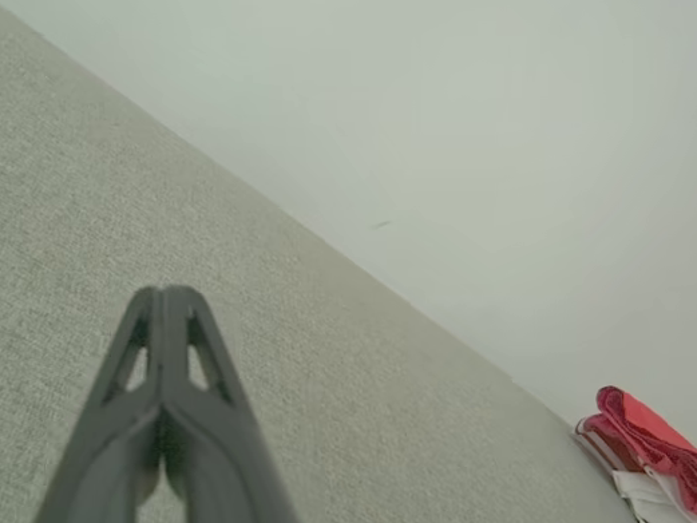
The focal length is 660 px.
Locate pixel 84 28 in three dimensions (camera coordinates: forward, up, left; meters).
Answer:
(0.523, 0.203, 0.221)

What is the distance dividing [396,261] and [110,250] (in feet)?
1.60

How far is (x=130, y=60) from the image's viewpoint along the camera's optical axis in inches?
21.47

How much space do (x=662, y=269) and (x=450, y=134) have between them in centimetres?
28.9

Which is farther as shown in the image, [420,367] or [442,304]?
[442,304]

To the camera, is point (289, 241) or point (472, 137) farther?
point (472, 137)

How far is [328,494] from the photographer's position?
0.25 meters

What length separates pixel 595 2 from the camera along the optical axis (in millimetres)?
621

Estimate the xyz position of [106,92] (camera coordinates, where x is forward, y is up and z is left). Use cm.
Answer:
(36.7, 10.1, 14.1)

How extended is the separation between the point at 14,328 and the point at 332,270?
25.8cm

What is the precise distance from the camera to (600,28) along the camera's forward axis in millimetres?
634

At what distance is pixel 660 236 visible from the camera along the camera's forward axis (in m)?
0.76

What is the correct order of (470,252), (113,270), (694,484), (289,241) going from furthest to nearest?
(470,252)
(694,484)
(289,241)
(113,270)

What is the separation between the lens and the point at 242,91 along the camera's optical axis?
1.916 ft

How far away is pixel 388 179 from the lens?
0.66m

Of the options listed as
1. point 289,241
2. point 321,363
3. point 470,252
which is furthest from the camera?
point 470,252

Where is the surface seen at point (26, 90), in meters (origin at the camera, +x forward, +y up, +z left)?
(0.290, 0.085, 0.154)

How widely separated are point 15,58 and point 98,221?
129 millimetres

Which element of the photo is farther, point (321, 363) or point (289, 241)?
point (289, 241)

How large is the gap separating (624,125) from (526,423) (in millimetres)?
324

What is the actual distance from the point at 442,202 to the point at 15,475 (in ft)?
1.87

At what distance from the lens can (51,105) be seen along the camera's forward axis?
29.9cm

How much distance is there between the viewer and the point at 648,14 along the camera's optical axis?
63.7 cm
